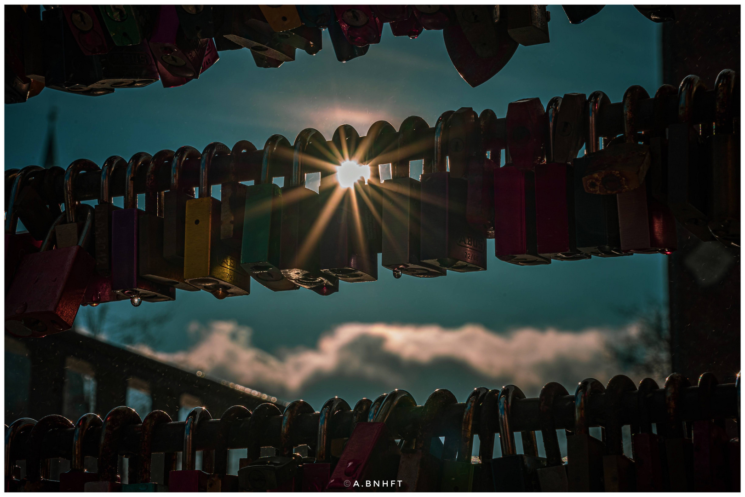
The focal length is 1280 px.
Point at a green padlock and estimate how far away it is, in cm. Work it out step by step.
Location: (266, 218)
Edges: (261, 284), (273, 135)
Apparent size = sqrt((273 - 261)^2 + (284 - 135)^2) = 149 px
True size ≈ 7.0 cm
Depth = focal length * true size / apparent size = 1280 * 7.0 / 149 = 60.1 cm
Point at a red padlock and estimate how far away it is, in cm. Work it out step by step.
Location: (50, 285)
Edges: (20, 334), (92, 208)
Apparent size = sqrt((92 - 20)^2 + (334 - 208)^2) = 145 px
True size ≈ 7.0 cm
Depth = focal length * true size / apparent size = 1280 * 7.0 / 145 = 61.8 cm
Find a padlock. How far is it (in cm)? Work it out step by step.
Location: (725, 163)
Edges: (725, 244), (726, 69)
Apparent size = sqrt((726 - 725)^2 + (244 - 69)^2) = 175 px
True size ≈ 7.1 cm
Depth = focal length * true size / apparent size = 1280 * 7.1 / 175 = 51.9 cm
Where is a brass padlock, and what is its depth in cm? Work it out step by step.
Location: (208, 243)
Edges: (205, 147), (218, 298)
Apparent size = sqrt((218 - 205)^2 + (298 - 147)^2) = 152 px
True size ≈ 7.2 cm
Depth = focal length * true size / apparent size = 1280 * 7.2 / 152 = 60.6 cm
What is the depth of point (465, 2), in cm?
58.9
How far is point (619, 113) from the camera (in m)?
0.563
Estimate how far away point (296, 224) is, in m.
0.599
